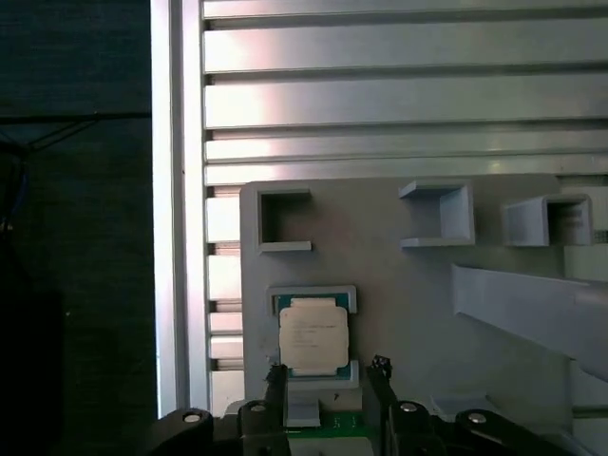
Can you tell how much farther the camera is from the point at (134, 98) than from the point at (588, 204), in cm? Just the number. 91.1
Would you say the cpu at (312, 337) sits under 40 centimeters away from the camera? yes
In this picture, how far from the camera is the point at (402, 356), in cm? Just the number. 25.1
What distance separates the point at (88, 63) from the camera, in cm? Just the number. 113.7
